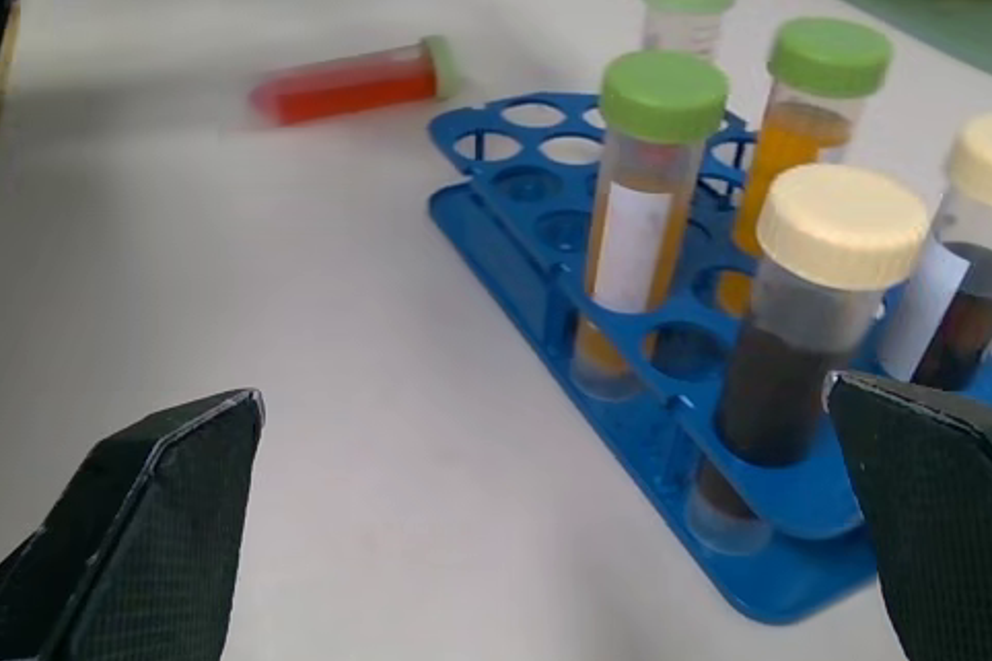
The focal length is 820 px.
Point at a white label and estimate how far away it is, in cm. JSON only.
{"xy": [634, 215], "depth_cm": 23.9}
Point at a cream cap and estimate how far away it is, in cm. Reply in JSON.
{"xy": [840, 225], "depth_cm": 17.3}
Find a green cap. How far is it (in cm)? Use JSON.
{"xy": [661, 95], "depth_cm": 21.7}
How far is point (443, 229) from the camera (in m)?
0.365
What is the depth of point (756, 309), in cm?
19.8
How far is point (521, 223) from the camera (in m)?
0.297
